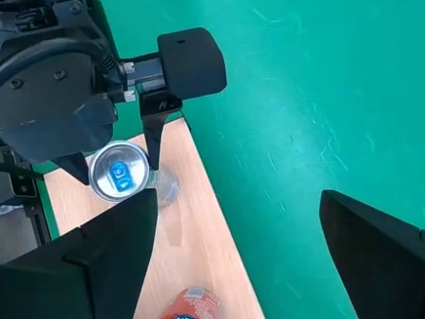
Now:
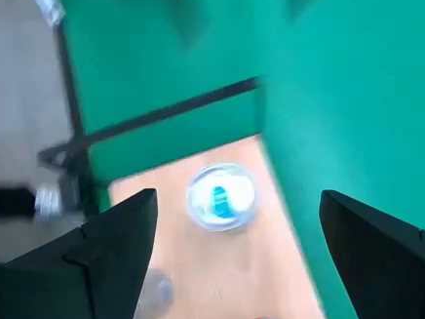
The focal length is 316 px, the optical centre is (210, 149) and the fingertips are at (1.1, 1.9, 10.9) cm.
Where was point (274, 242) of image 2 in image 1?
[199, 212]
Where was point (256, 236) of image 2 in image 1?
[185, 207]
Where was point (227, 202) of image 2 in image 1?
[127, 175]
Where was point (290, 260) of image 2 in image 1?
[214, 228]
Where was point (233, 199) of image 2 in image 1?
[132, 172]
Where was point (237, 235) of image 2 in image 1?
[165, 207]
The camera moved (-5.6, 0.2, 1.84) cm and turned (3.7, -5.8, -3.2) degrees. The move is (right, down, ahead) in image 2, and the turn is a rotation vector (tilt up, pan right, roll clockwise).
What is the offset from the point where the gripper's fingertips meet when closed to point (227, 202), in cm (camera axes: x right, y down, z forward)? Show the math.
In image 1: (127, 175)
Lens distortion: small
With the camera's turn undone = (127, 175) rotated by (-3.7, 5.8, 3.2) degrees = (158, 191)
Parallax in x = 158 - 227 = -69 px
Pixels from centre = 158 - 210 = -52 px
Depth = (focal length * move right - pixels from centre * move ahead) / parallax = (316 * (-5.6) - (-52) * 1.84) / (-69) = (-1769.6 - (-95.68)) / (-69) = -1673.92 / (-69) = 24.3 cm
Right of the camera = (x - centre x) * depth / focal length = (227 - 210) * 24.3 / 316 = 1.3 cm
Down from the camera = (y - centre y) * depth / focal length = (202 - 149) * 24.3 / 316 = 4.1 cm
Offset = (right, down, depth) - fingertips = (1.3, 4.1, 24.3) - (1.1, 1.9, 10.9) = (0.2, 2.2, 13.4) cm
Is that point where the fingertips would close? no
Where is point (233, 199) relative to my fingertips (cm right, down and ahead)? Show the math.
In image 1: (132, 172)
Lens distortion: small
With the camera's turn undone = (132, 172) rotated by (-3.7, 5.8, 3.2) degrees = (163, 189)
Parallax in x = 163 - 233 = -70 px
Pixels from centre = 163 - 210 = -47 px
Depth = (focal length * move right - pixels from centre * move ahead) / parallax = (316 * (-5.6) - (-47) * 1.84) / (-70) = (-1769.6 - (-86.48)) / (-70) = -1683.12 / (-70) = 24.0 cm
Right of the camera = (x - centre x) * depth / focal length = (233 - 210) * 24.0 / 316 = 1.7 cm
Down from the camera = (y - centre y) * depth / focal length = (199 - 149) * 24.0 / 316 = 3.8 cm
Offset = (right, down, depth) - fingertips = (1.7, 3.8, 24.0) - (1.1, 1.9, 10.9) = (0.6, 1.9, 13.1) cm
Is that point where the fingertips would close? no
